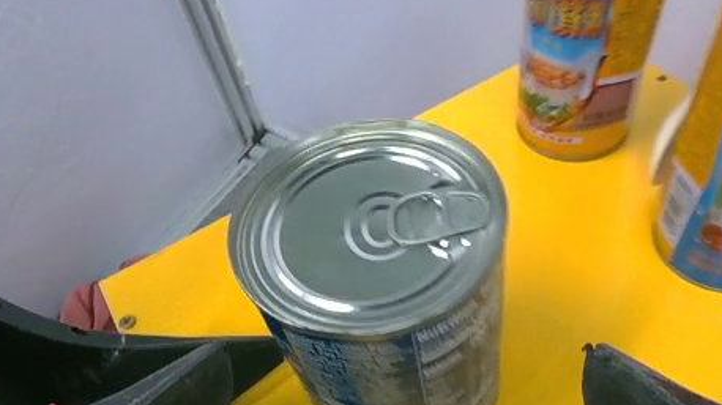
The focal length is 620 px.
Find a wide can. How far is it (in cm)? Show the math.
Location: (368, 237)
Opposite edges: (241, 283), (502, 296)
Size in pixels = sqrt((502 - 241)^2 + (296 - 283)^2) = 261 px
True size ≈ 7.9 cm
Depth = focal length * true size / size in pixels = 620 * 7.9 / 261 = 18.8 cm
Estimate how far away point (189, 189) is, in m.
0.883
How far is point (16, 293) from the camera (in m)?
0.716
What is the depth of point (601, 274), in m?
0.298
